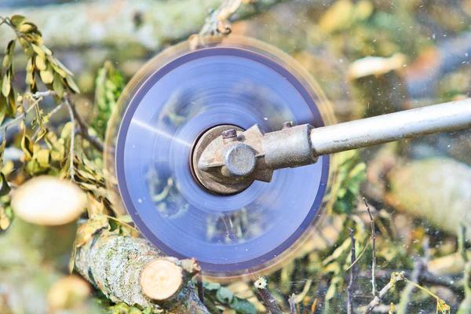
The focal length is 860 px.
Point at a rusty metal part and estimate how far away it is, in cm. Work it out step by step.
Location: (216, 162)
Opposite edges: (209, 129), (222, 194)
Size in the image = sqrt((222 - 209)^2 + (194 - 129)^2) = 66 px
Real size ≈ 6.9 cm
Depth = focal length * real size / size in the image = 860 * 6.9 / 66 = 89.9 cm
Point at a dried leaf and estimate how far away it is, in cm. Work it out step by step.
Location: (27, 144)
Opposite edges: (22, 122), (30, 159)
Size in the image = sqrt((30 - 22)^2 + (159 - 122)^2) = 38 px
Real size ≈ 4.1 cm
Depth = focal length * real size / size in the image = 860 * 4.1 / 38 = 92.8 cm
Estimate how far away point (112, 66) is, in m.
1.107
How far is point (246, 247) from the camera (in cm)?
93.3
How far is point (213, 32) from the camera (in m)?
1.036
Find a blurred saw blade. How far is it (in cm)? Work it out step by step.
Location: (173, 138)
Opposite edges: (204, 39), (235, 275)
Size in the image = sqrt((235 - 204)^2 + (275 - 39)^2) = 238 px
Real size ≈ 25.8 cm
Depth = focal length * real size / size in the image = 860 * 25.8 / 238 = 93.2 cm
